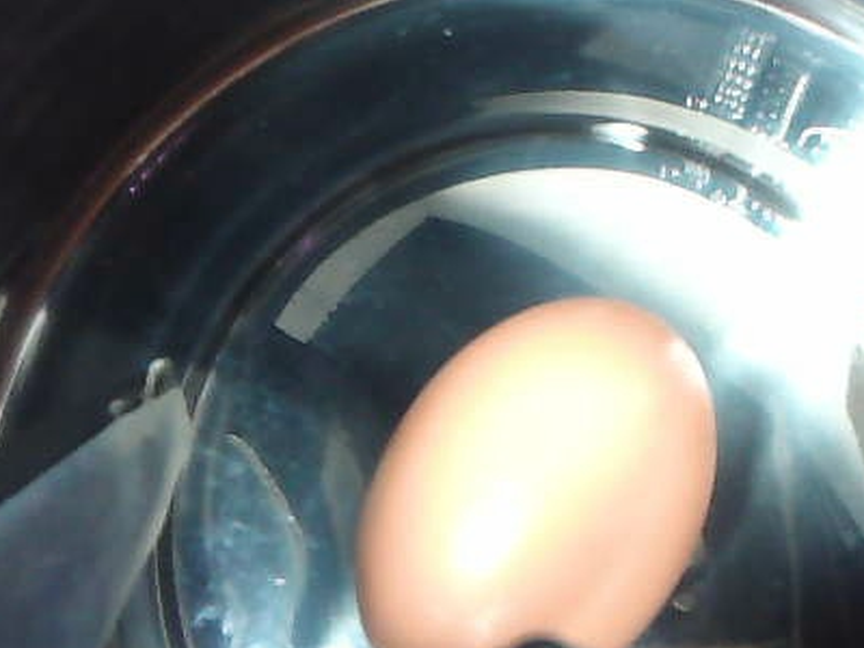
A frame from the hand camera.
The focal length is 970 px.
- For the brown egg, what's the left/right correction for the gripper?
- right 0.2 cm
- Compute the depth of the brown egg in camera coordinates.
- 11.2 cm
